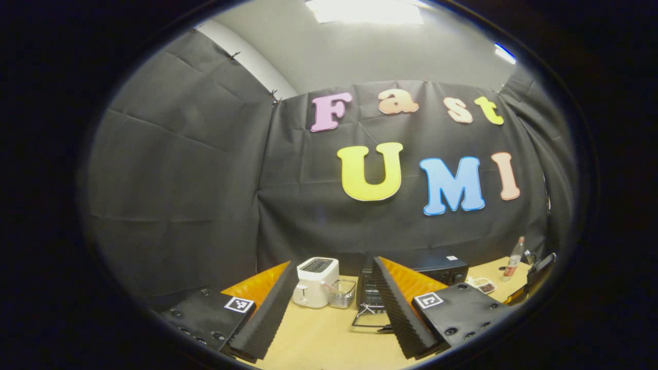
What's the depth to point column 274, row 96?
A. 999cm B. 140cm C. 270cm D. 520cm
B
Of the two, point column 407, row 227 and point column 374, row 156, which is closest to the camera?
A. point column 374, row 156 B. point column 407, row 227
B
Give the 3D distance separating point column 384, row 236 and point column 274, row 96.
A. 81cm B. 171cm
B
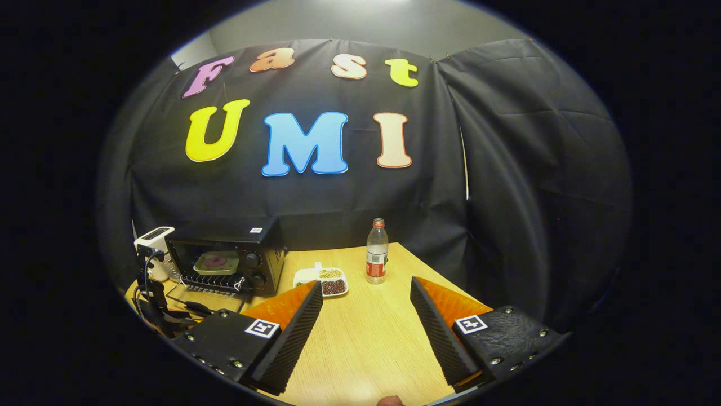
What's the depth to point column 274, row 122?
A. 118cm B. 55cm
B
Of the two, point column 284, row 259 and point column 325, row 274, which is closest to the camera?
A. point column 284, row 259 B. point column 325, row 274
B
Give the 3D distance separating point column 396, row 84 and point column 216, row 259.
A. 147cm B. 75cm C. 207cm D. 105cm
D
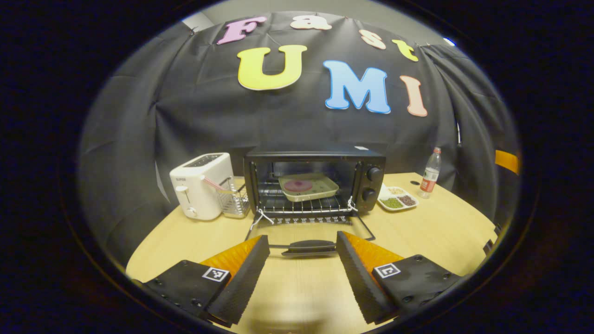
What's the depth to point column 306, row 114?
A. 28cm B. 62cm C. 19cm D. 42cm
B
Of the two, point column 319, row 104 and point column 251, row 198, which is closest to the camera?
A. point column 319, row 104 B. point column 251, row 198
B
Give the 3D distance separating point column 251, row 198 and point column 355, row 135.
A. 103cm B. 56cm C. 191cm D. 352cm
B
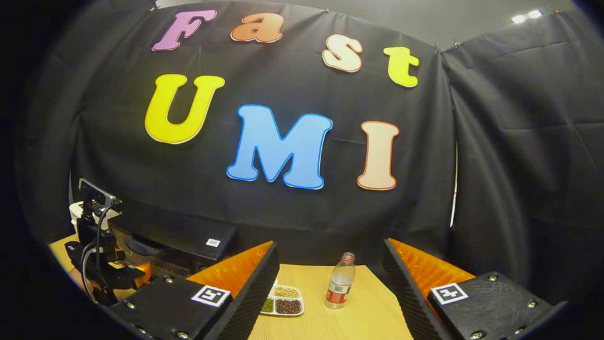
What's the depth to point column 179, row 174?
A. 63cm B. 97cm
A
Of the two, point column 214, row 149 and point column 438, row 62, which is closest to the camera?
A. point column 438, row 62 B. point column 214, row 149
B
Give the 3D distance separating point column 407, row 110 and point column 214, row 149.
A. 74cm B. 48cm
A
